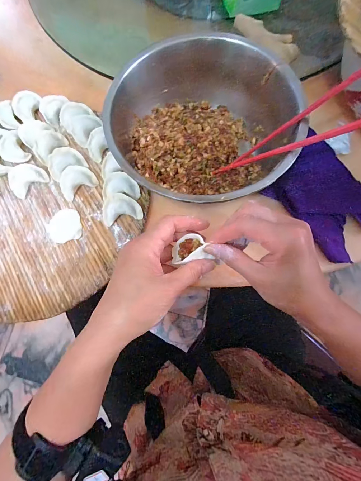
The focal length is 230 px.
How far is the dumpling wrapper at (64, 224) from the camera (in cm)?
35.4
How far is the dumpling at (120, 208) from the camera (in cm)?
34.7
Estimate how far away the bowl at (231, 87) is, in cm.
33.1
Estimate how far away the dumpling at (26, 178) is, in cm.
36.7
